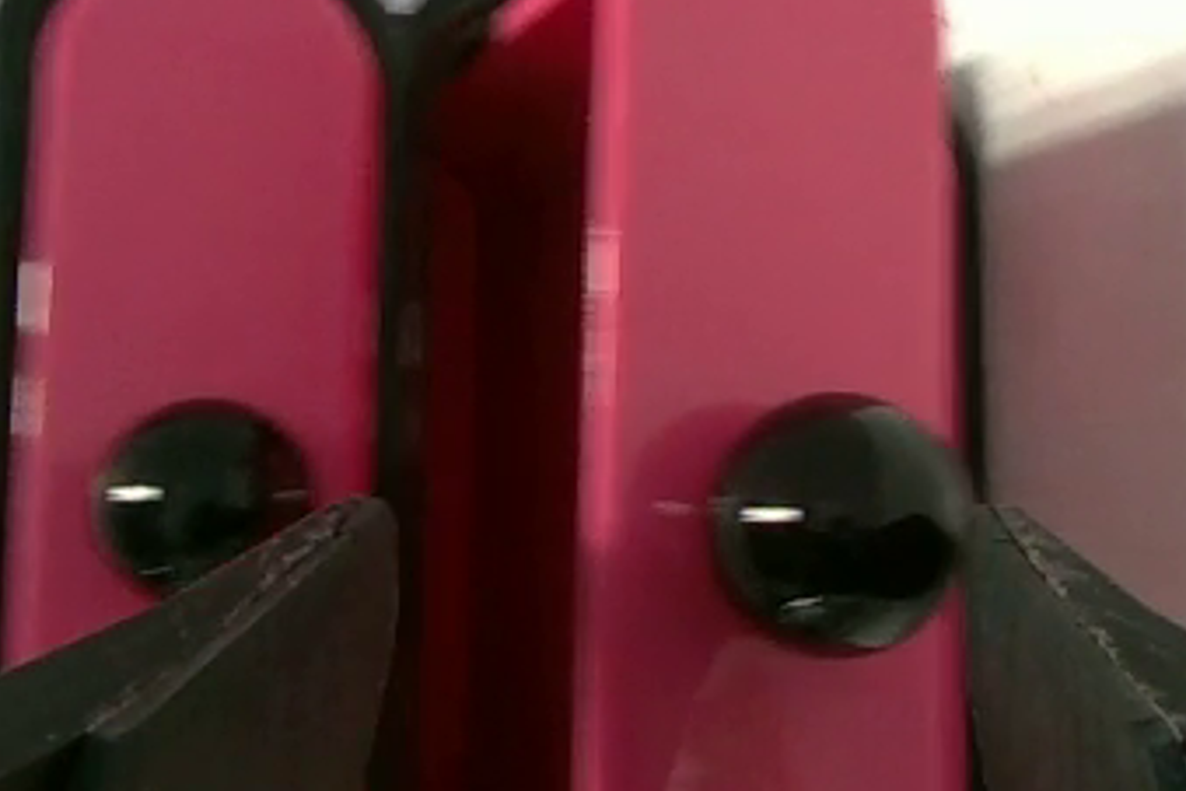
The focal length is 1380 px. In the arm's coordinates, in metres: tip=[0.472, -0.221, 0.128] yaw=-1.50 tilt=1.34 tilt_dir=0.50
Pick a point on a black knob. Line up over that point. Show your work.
Black knob: pixel (837, 505)
Spot straight below the gripper: (760, 536)
Error right in the picture ≈ 0.007 m
Error up in the picture ≈ 0.002 m
Picture right, in the arm's axes = (cos(yaw), sin(yaw)) = (cos(-1.50), sin(-1.50)) = (0.071, -0.997)
Picture up, in the arm's axes = (-sin(yaw), cos(yaw)) = (0.997, 0.071)
Move = error right × picture right + error up × picture up = 0.007 × (0.071, -0.997) + 0.002 × (0.997, 0.071) = (0.002, -0.007) m
Goal = tip + move = (0.472, -0.221) + (0.002, -0.007) = (0.474, -0.228) m
Distance to move = √(0.002² + (-0.007)²) = 0.007 m
Lined up before the move (within 0.02 m)? 0.007 < 0.02, so yes
